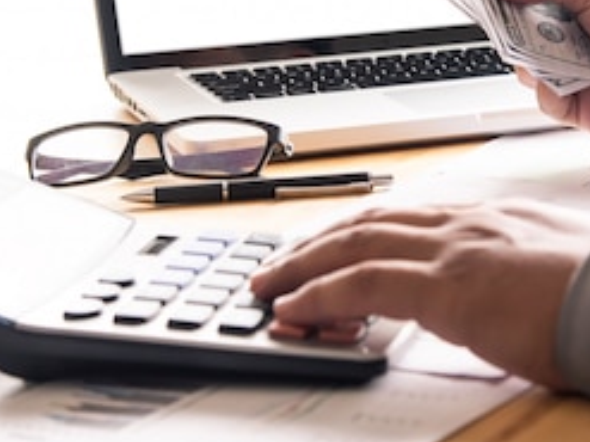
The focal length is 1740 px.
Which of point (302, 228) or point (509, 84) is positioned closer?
point (302, 228)

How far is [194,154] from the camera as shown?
1.25 metres

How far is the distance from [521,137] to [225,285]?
0.50m

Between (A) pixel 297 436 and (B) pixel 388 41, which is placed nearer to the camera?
(A) pixel 297 436

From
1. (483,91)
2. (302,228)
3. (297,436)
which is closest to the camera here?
(297,436)

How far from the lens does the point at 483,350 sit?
31.9 inches

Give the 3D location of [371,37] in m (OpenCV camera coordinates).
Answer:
(0.07, -0.16, 1.51)

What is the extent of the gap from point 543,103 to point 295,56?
272mm

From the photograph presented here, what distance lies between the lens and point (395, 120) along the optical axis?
1.31m

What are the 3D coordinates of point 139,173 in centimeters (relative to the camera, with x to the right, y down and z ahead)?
(-11, -3, 126)

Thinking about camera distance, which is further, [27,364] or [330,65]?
[330,65]

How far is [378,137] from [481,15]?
5.1 inches

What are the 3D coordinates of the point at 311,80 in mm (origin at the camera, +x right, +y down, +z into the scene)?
(14, -116, 1438)

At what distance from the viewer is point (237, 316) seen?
0.85 m

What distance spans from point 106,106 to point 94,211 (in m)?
0.50

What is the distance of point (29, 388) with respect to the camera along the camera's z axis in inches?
33.8

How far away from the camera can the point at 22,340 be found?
84 cm

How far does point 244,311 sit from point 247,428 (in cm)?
9

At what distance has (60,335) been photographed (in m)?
0.84

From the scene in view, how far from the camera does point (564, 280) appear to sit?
81cm

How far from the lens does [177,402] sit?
0.82 metres

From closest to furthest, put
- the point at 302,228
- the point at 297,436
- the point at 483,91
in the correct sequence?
the point at 297,436, the point at 302,228, the point at 483,91

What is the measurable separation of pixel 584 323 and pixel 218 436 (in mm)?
171
